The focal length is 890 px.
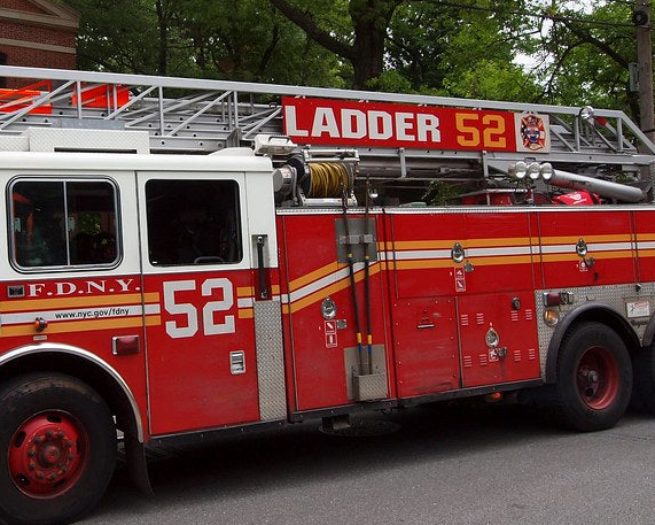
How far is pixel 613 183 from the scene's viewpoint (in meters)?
10.2

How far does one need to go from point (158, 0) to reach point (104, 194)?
53.8 feet

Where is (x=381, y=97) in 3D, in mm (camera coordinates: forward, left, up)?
(8283, -499, 1533)

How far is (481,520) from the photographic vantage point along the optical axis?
19.8ft

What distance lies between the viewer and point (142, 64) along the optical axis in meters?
25.1

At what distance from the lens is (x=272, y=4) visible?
61.6 ft

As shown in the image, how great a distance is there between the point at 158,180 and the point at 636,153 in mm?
6662

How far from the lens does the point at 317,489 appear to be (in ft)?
22.4

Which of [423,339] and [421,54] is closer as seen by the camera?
[423,339]

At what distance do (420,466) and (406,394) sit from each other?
619 millimetres

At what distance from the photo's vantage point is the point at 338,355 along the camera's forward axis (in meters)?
7.03

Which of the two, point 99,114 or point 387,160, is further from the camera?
point 387,160

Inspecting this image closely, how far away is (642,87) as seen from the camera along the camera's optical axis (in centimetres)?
1657

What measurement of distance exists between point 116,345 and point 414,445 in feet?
11.2

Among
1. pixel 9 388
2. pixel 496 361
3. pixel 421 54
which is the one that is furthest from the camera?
pixel 421 54

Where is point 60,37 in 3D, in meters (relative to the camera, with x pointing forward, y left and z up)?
(22.12, 6.85, 5.76)

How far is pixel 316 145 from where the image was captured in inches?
312

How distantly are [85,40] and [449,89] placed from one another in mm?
10394

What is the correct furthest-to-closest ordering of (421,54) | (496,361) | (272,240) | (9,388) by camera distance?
(421,54)
(496,361)
(272,240)
(9,388)

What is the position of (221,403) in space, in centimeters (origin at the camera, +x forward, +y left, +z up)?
(646, 76, -100)

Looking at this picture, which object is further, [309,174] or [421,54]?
[421,54]

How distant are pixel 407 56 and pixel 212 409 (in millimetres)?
33184

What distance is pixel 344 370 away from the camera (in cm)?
706
